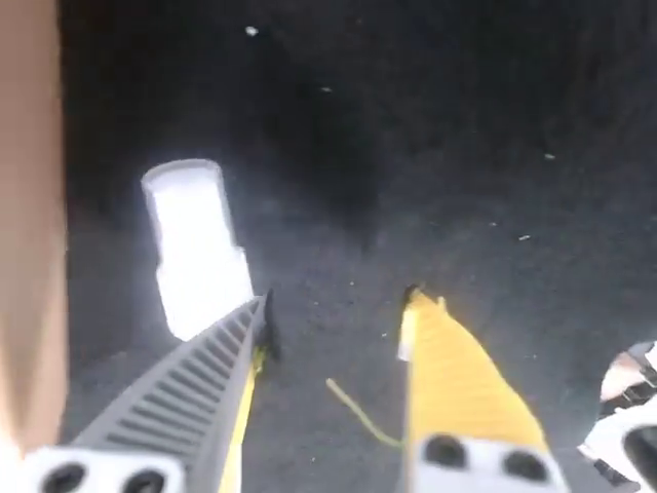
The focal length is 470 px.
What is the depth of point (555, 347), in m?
0.194
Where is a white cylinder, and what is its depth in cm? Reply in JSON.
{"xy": [203, 279], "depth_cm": 14.4}
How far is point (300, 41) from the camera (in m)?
0.116
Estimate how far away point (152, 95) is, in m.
0.117
